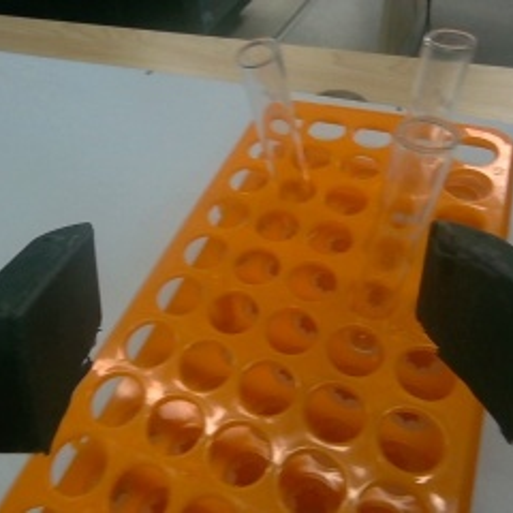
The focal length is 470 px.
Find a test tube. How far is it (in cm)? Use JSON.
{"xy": [259, 56], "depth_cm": 15.1}
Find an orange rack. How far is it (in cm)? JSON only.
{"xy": [266, 402], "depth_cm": 14.9}
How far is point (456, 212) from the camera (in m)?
0.186
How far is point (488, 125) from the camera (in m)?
0.292
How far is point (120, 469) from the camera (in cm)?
14.0
